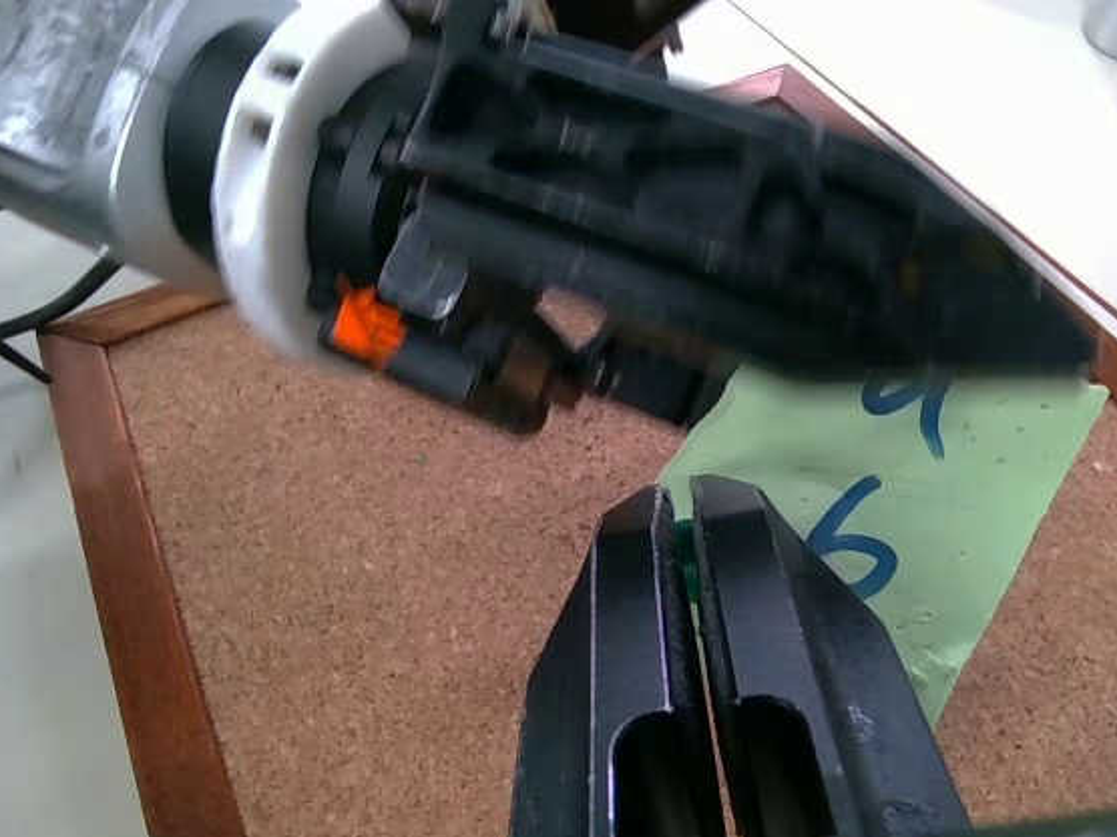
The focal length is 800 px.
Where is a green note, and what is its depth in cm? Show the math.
Location: (947, 472)
Edge pixels: (725, 397), (1022, 557)
Size in pixels = sqrt((1022 - 725)^2 + (557 - 397)^2) = 337 px
True size ≈ 4.9 cm
Depth = focal length * true size / size in pixels = 800 * 4.9 / 337 = 11.6 cm
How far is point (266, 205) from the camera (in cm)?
10.5
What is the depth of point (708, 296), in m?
0.091
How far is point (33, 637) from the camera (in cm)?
20.2
